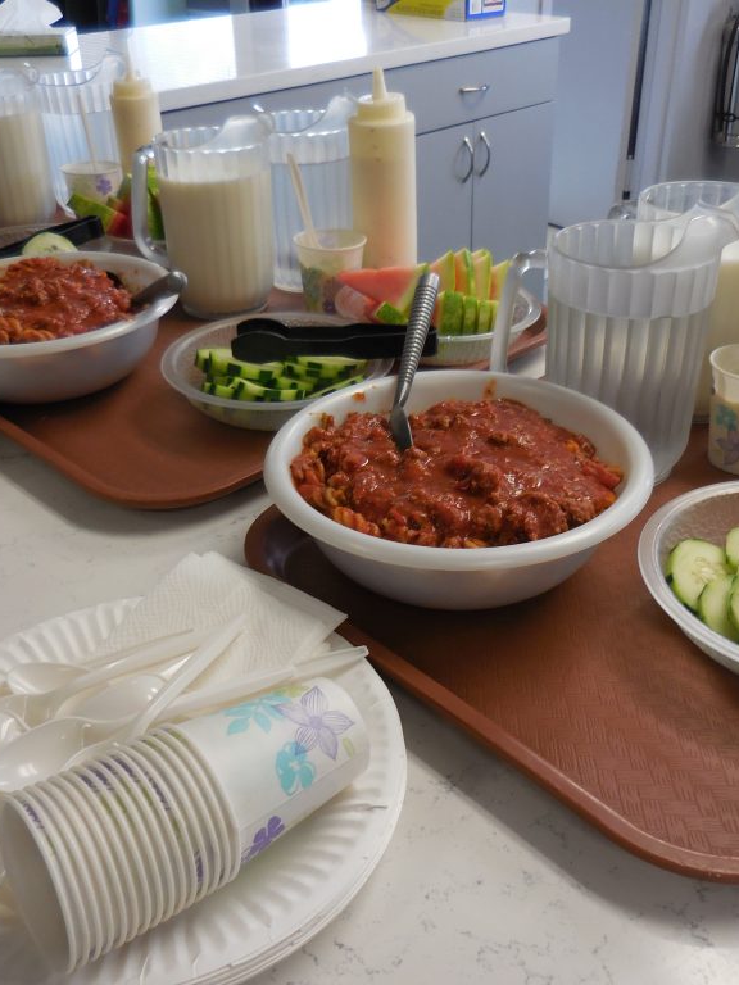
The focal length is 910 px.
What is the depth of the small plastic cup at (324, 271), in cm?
124.6
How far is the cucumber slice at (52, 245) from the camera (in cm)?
138.6
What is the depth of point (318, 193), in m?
1.428
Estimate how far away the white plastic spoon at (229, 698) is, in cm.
61.8
